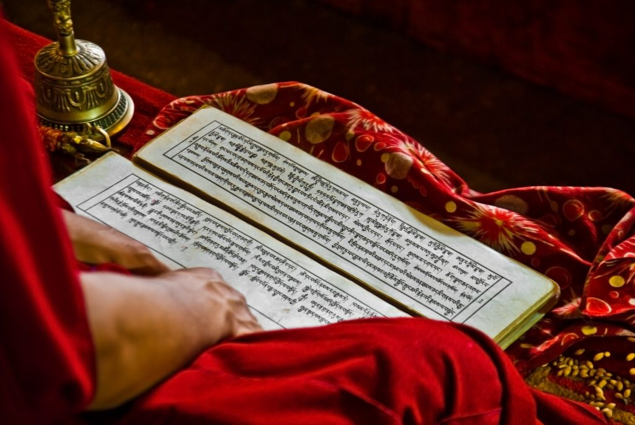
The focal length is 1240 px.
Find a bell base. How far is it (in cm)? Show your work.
Location: (101, 121)
Endpoints: (40, 124), (134, 111)
Apparent size = √((134 - 40)² + (124 - 111)²) = 95 px
Actual size ≈ 8.7 cm
Distance from the camera = focal length · actual size / apparent size = 1240 · 8.7 / 95 = 113.6 cm
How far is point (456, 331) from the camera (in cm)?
84.9
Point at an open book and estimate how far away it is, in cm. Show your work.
Location: (302, 234)
Endpoints: (70, 177), (546, 310)
Apparent size = √((546 - 70)² + (310 - 177)²) = 494 px
Actual size ≈ 40.3 cm
Distance from the camera = focal length · actual size / apparent size = 1240 · 40.3 / 494 = 101.2 cm
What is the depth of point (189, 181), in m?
1.048
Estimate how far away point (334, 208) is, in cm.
103.1
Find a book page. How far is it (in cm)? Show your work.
Location: (347, 222)
Endpoints: (160, 136), (528, 311)
Apparent size = √((528 - 160)² + (311 - 136)²) = 407 px
Actual size ≈ 33.7 cm
Distance from the camera = focal length · actual size / apparent size = 1240 · 33.7 / 407 = 102.7 cm
